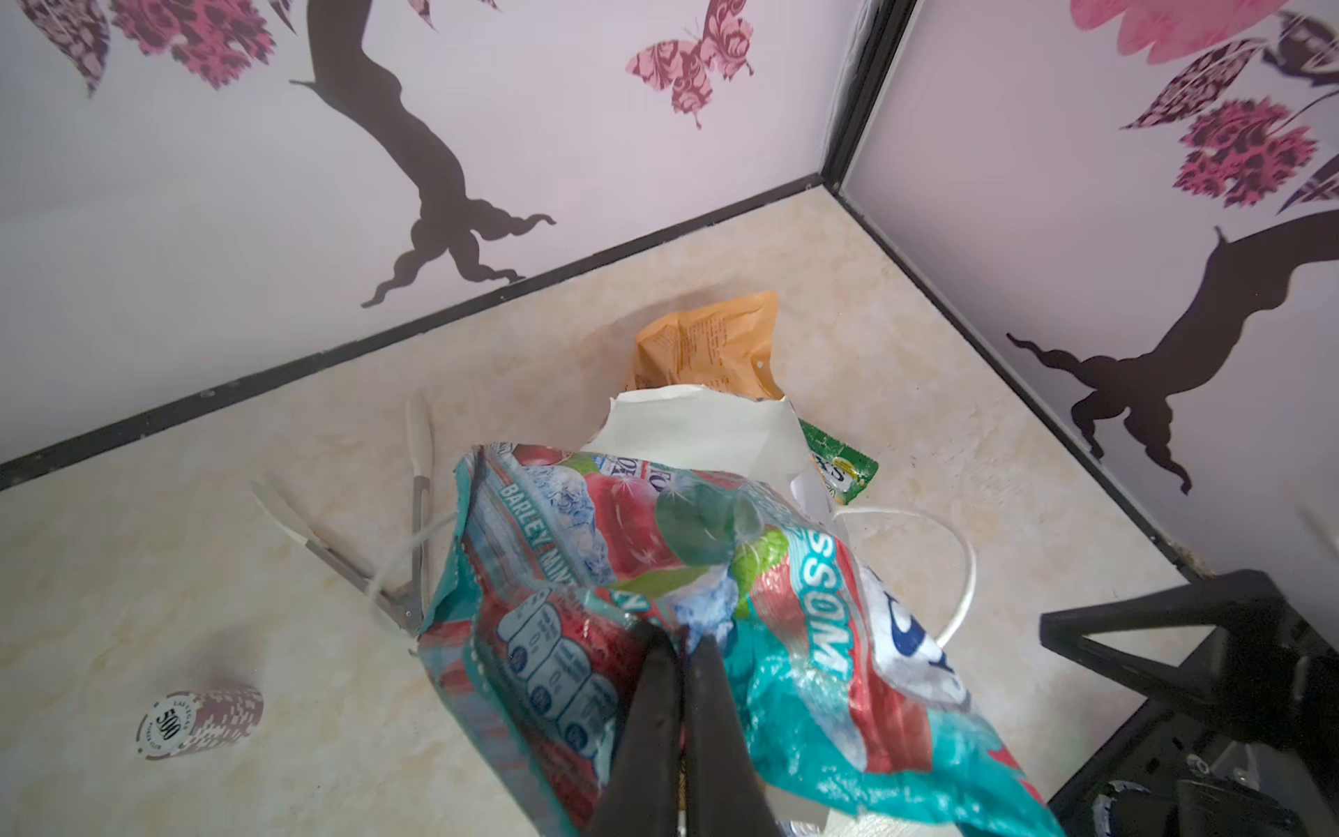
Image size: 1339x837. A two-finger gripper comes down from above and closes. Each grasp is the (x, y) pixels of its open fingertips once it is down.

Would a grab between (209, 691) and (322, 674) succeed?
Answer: No

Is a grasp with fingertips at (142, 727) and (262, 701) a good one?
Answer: Yes

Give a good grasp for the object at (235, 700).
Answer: [[185, 774], [216, 675]]

